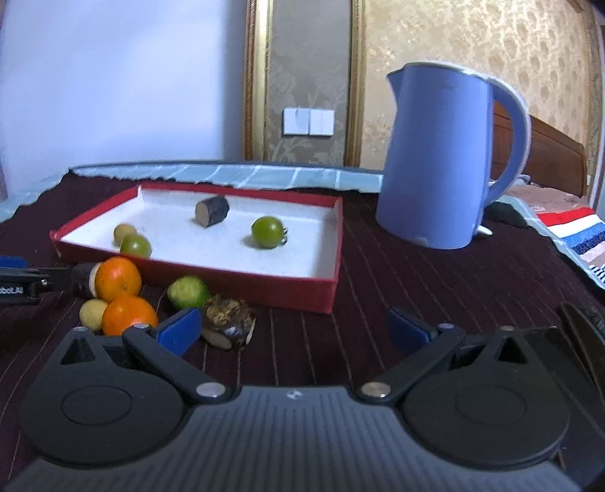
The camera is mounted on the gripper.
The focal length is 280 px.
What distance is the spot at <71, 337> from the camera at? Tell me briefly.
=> 66 mm.
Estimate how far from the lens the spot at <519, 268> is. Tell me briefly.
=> Estimated at 276 mm.
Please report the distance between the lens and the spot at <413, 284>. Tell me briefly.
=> 252 mm or so.
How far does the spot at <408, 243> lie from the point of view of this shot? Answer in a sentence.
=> It's 332 mm away.
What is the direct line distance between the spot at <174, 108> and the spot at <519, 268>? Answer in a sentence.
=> That's roughly 1075 mm.
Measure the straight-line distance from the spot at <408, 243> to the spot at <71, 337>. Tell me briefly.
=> Around 341 mm, point to point.
